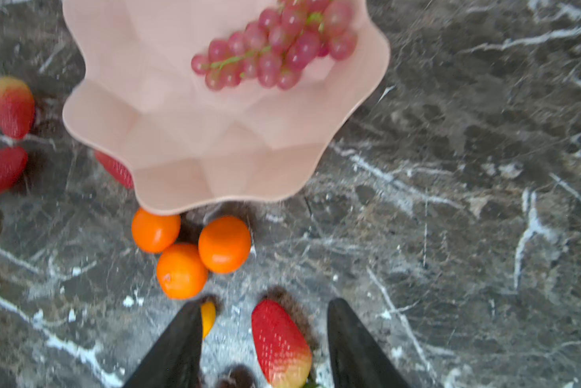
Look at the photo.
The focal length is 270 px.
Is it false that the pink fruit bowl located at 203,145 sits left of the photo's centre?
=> no
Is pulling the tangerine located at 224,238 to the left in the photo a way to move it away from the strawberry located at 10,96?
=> no
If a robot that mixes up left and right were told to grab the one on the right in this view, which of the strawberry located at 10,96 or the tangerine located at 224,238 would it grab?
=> the strawberry
